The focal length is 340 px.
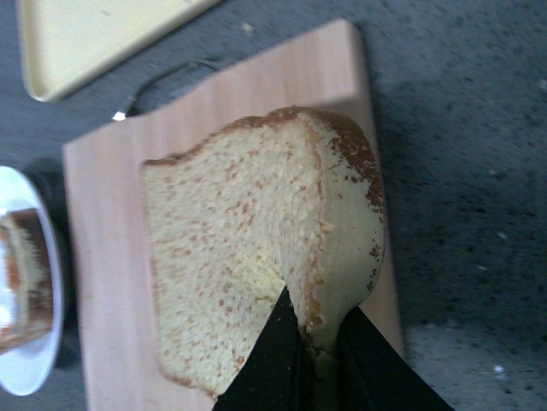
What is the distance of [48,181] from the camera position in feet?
1.04

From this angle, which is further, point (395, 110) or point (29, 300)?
point (29, 300)

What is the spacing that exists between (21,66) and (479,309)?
1.426ft

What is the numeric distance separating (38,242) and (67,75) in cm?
13.9

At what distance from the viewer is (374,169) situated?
8.2cm

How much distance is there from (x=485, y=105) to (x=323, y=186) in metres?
0.08

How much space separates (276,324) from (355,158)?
0.04 m

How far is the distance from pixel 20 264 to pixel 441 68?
11.93 inches

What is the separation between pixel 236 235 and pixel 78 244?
187 millimetres

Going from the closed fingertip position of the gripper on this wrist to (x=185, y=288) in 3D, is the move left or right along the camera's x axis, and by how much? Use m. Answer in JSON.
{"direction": "left", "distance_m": 0.049}

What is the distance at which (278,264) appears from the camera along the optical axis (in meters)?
0.11

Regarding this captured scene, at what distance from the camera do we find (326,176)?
0.256 feet

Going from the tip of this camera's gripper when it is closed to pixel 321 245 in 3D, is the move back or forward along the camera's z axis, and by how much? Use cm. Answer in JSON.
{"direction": "back", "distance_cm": 2.7}

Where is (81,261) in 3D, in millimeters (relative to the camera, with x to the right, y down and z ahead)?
(-146, 39, 257)

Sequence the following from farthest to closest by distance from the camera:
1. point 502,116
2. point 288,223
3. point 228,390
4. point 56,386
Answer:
point 56,386 → point 502,116 → point 288,223 → point 228,390

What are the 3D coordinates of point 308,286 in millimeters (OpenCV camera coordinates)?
(7, 17, 74)

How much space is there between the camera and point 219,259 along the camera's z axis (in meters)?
0.14

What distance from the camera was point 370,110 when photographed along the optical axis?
0.455 ft

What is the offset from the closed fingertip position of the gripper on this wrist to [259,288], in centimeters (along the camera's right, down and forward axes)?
(-1.3, 0.5, 2.1)

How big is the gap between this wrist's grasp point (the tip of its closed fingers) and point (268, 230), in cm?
2.4

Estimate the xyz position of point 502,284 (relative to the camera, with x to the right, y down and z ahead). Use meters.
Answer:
(0.081, 0.027, 0.120)

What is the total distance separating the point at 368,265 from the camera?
76 millimetres

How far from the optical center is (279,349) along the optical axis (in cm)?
6.9

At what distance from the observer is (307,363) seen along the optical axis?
0.07 m

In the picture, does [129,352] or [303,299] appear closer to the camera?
[303,299]

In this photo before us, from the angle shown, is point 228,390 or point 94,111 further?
point 94,111

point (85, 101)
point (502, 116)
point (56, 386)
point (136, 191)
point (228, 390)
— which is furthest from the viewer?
point (56, 386)
